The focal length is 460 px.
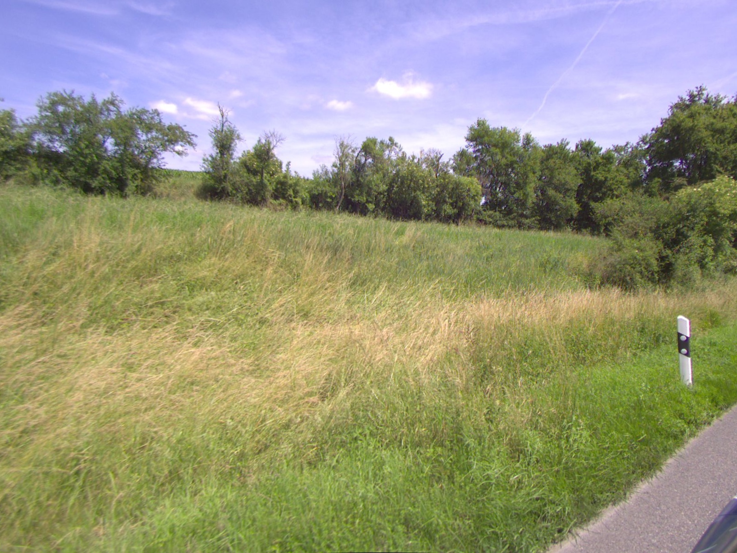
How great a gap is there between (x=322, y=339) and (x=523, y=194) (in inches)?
1534

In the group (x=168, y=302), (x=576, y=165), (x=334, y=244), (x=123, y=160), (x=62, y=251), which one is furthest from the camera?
(x=576, y=165)

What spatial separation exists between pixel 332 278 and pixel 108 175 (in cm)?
1795

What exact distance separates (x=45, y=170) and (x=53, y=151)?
1.24 meters

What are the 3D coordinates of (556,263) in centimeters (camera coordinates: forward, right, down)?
(1586, 659, -43)

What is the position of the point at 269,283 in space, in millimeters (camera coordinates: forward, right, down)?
(8701, -1864, 120)

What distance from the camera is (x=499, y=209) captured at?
42.6 m

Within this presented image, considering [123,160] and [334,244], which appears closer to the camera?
[334,244]

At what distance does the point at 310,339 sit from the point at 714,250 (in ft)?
84.7

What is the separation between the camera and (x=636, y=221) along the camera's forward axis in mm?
19731

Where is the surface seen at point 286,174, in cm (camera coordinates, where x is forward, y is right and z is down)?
(2888, -516, -617)

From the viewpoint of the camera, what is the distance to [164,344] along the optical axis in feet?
19.8

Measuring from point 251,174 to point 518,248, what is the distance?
1857 centimetres

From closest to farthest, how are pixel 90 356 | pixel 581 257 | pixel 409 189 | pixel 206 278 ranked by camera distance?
pixel 90 356 < pixel 206 278 < pixel 581 257 < pixel 409 189

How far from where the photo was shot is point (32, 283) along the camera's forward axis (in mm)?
6044

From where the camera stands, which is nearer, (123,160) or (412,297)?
(412,297)

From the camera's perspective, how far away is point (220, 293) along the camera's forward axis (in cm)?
750

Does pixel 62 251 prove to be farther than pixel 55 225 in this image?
No

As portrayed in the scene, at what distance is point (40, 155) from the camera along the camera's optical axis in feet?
76.4

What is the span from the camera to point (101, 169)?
866 inches

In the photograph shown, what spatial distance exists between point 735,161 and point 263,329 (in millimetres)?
40443

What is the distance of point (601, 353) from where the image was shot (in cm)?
808

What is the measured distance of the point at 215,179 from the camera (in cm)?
2688
